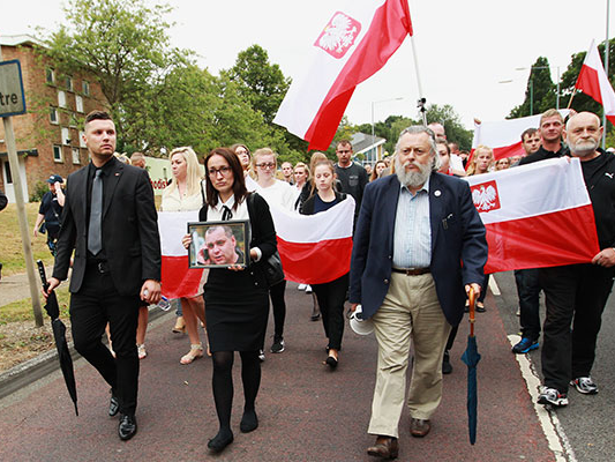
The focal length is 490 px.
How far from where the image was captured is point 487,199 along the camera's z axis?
4894mm

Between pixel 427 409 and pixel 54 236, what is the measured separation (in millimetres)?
7100

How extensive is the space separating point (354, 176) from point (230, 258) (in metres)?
4.62

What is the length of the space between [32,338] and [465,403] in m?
4.75

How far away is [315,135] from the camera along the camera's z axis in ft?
15.9

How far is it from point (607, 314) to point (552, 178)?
3077 mm

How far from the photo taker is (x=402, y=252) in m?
3.27

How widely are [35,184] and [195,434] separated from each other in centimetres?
3388

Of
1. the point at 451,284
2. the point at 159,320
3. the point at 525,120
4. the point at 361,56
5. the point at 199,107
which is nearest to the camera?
the point at 451,284

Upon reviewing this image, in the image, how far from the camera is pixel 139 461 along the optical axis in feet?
10.5

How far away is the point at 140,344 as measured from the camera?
532 centimetres

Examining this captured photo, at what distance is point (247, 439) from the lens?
3.47 metres

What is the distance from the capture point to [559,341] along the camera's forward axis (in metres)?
3.84

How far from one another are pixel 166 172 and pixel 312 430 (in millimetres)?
14358

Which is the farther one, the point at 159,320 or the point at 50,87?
the point at 50,87

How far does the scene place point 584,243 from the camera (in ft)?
13.2

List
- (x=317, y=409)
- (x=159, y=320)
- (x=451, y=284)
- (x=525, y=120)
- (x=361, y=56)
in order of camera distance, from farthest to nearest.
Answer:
(x=525, y=120) > (x=159, y=320) > (x=361, y=56) > (x=317, y=409) > (x=451, y=284)

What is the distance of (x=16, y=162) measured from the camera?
6093 millimetres

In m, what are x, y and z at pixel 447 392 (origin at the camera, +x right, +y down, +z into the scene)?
(1.19, 1.37, 4.22)

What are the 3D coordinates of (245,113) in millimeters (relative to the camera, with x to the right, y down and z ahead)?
(-4639, -8702, 36261)

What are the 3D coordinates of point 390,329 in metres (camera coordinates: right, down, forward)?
(0.56, 0.66, 3.30)

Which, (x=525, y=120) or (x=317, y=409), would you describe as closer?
(x=317, y=409)

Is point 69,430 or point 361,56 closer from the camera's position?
point 69,430
